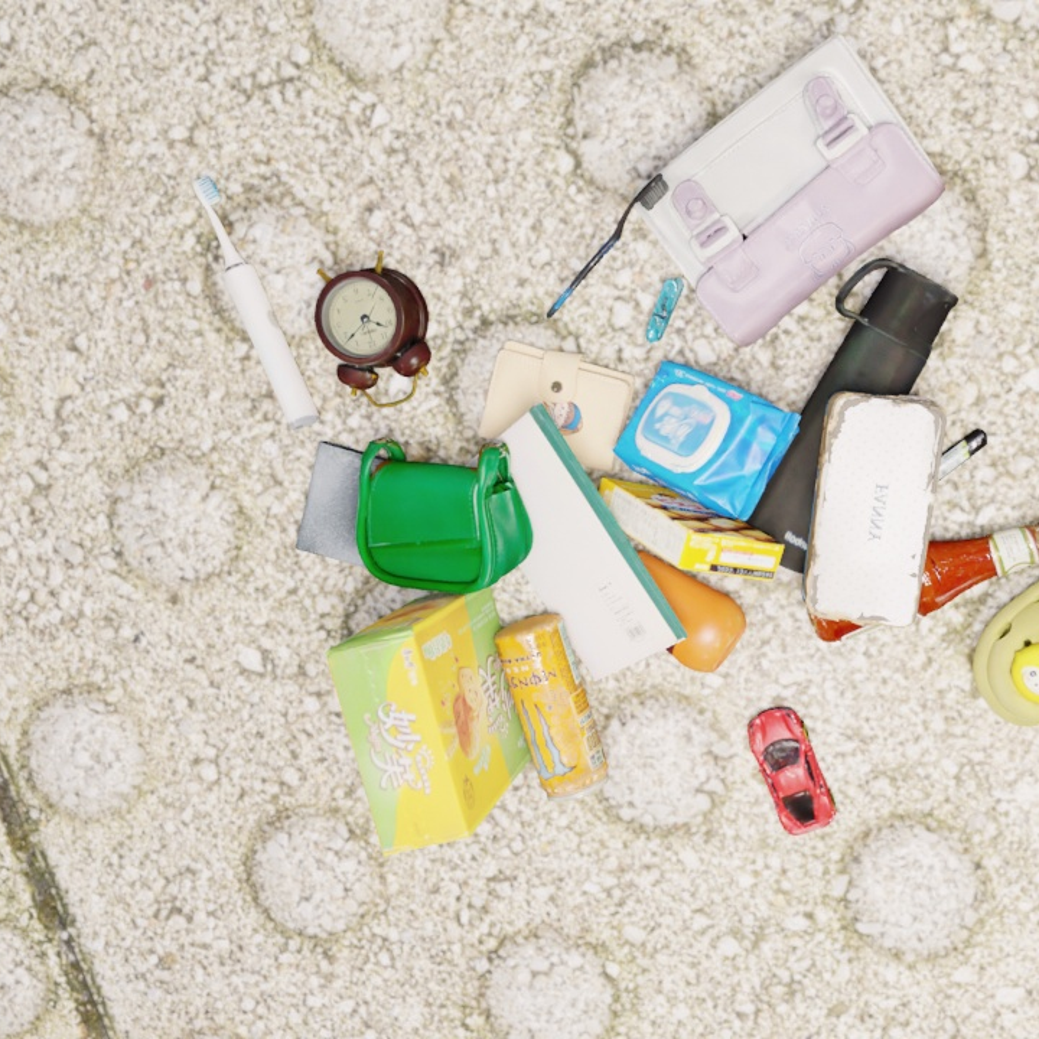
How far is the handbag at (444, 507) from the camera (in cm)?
104.4
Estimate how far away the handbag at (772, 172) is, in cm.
99.8
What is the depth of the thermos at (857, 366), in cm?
101.9
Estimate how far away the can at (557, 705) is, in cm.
108.3
